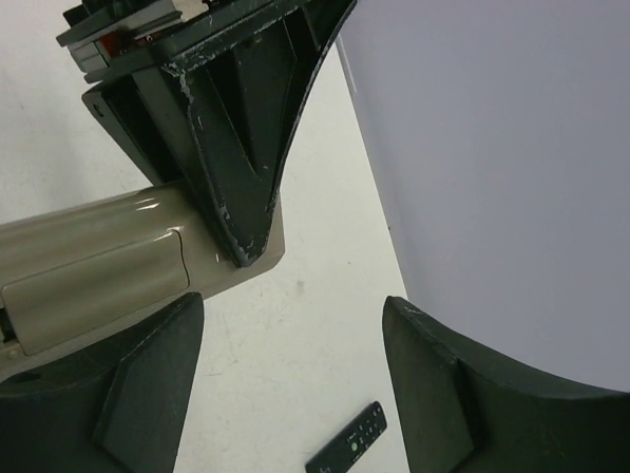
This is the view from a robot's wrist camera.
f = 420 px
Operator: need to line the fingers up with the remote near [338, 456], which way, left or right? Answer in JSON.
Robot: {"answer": "right"}
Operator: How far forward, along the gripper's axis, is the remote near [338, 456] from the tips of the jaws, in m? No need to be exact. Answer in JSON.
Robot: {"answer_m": 0.04}
